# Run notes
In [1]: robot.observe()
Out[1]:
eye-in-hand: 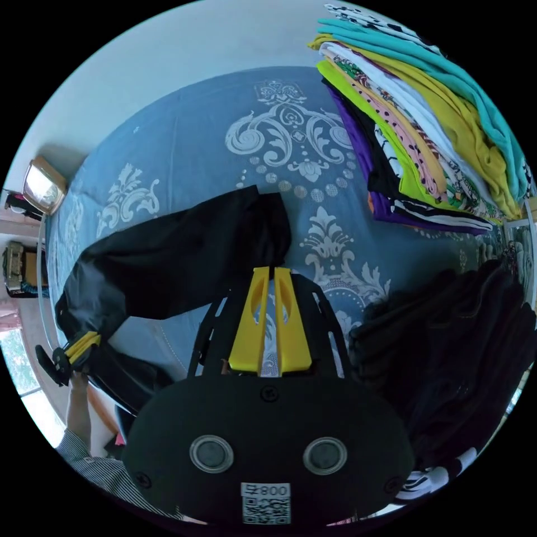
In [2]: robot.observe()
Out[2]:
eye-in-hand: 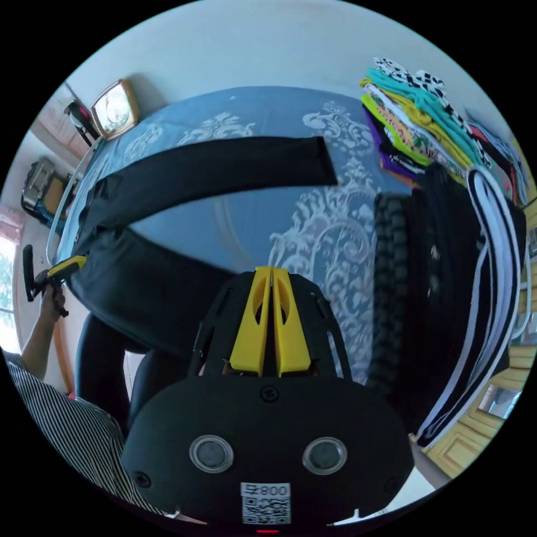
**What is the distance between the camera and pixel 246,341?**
Around 6.8 cm.

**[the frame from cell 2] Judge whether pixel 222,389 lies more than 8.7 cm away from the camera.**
Nope.

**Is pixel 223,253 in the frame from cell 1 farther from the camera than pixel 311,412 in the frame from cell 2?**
Yep.

